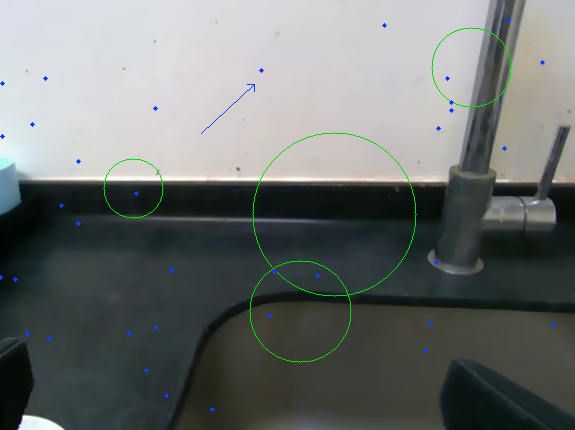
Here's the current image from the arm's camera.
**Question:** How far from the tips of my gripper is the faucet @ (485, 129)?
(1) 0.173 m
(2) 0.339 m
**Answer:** 2

